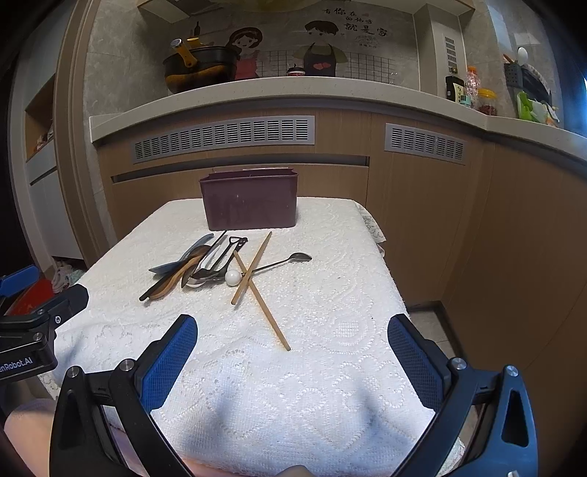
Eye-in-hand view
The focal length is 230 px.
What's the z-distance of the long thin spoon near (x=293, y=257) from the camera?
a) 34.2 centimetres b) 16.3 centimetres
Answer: a) 34.2 centimetres
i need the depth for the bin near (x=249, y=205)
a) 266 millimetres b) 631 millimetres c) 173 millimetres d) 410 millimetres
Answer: d) 410 millimetres
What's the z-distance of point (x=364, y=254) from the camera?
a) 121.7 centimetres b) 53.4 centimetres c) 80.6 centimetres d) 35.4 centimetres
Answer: d) 35.4 centimetres
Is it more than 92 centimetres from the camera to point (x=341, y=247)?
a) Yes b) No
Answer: b) No
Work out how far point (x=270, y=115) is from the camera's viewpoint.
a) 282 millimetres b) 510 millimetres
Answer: b) 510 millimetres
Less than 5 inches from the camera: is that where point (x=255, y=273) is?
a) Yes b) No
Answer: b) No
